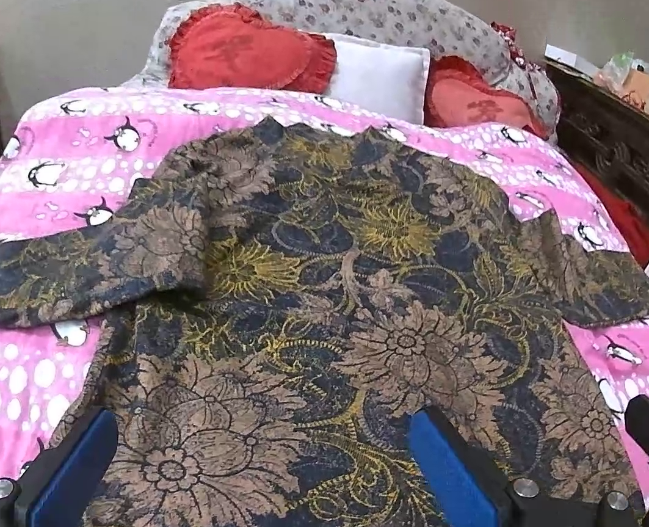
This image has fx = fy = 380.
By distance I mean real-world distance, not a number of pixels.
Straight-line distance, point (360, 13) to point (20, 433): 46.2 inches.
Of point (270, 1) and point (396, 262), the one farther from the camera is point (270, 1).
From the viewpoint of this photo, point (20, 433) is 6.5 inches away.
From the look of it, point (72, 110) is 16.1 inches from the camera.
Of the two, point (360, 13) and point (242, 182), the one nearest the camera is point (242, 182).
